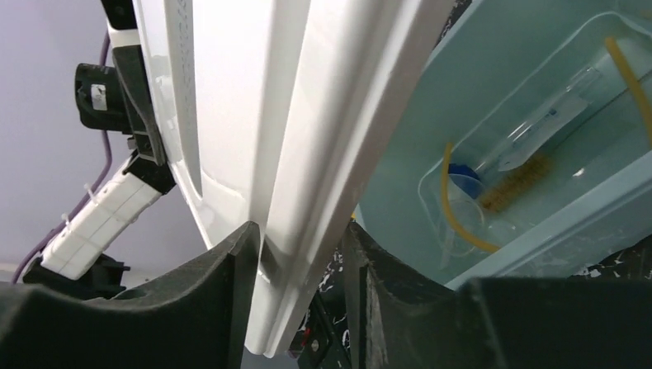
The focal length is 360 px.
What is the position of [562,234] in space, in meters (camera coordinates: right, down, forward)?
(0.137, 0.029, 0.208)

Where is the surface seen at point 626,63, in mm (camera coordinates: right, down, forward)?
(270, -108, 325)

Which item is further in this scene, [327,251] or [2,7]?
[2,7]

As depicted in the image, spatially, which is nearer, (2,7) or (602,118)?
(602,118)

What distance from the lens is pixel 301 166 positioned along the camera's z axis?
10.9 cm

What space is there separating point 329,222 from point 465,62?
0.306 m

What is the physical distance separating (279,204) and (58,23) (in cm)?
73.1

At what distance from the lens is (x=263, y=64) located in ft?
0.374

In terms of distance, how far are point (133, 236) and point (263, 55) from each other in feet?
2.855

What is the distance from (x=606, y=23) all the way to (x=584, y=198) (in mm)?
244

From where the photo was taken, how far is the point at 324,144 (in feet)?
0.329

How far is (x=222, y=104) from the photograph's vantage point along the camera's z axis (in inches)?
6.15

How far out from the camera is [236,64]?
133mm

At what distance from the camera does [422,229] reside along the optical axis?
0.417 m

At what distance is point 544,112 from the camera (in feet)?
1.233

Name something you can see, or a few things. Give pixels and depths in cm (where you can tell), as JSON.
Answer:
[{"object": "bin", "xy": [545, 223], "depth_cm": 21.4}, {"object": "blue-capped clear tube", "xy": [537, 128]}, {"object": "small clear glass vessel", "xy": [462, 223]}, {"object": "brush", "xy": [515, 186], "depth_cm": 38.3}]

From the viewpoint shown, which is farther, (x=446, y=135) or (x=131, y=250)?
(x=131, y=250)

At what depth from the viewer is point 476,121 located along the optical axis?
0.402m
